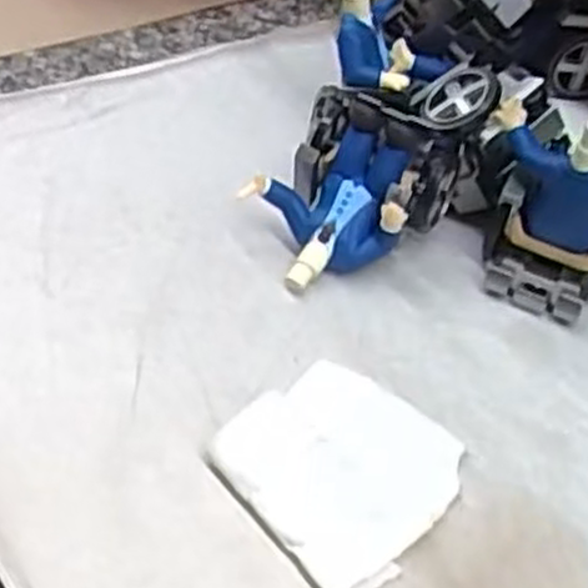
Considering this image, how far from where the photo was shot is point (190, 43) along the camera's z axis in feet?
1.352

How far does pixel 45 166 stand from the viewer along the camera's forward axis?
0.345 meters

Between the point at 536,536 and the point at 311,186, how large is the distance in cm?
13.7

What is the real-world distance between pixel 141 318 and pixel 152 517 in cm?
7.1

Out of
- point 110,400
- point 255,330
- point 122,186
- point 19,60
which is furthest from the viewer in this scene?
point 19,60

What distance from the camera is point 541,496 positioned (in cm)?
27.0

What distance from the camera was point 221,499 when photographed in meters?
0.254

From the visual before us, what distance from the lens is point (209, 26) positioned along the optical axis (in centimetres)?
42.1

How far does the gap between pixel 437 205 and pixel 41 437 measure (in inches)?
5.87

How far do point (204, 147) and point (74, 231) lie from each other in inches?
2.58

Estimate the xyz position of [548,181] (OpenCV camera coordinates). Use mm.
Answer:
(78, -34, 304)

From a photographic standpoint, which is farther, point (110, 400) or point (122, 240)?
point (122, 240)

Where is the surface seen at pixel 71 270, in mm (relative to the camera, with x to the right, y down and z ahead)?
(-71, -8, 307)

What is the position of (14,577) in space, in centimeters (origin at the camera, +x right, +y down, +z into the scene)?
(-6.9, 6.9, 23.2)

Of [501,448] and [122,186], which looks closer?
[501,448]

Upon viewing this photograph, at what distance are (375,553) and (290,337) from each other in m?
0.081

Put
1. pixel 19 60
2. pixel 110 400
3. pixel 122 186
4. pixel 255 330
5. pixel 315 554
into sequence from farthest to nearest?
pixel 19 60 → pixel 122 186 → pixel 255 330 → pixel 110 400 → pixel 315 554

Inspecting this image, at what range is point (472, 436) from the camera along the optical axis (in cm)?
28.1

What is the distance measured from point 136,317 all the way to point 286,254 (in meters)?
0.060

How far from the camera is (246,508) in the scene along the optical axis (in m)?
0.251

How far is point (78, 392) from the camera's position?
0.895 ft

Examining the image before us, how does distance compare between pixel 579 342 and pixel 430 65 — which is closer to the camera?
pixel 579 342

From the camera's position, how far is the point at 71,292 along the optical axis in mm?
300
